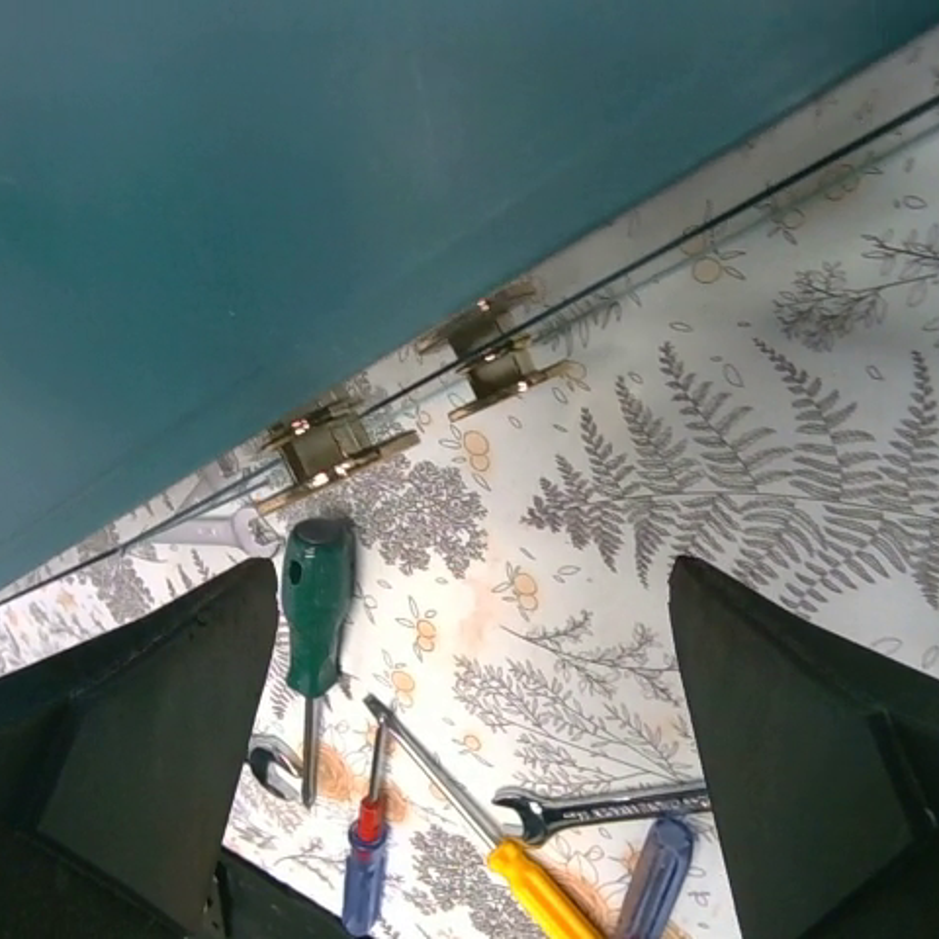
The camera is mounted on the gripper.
Depth-wise, along the approach, the green screwdriver at x=319, y=552 lies in front of the fingers by 10.3 centimetres.
For the fingers to line up with the green screwdriver at x=319, y=552, the hand should shift 6.7 centimetres to the left.
The distance from the fingertips to the blue handle at x=664, y=861 is 21.2 centimetres.
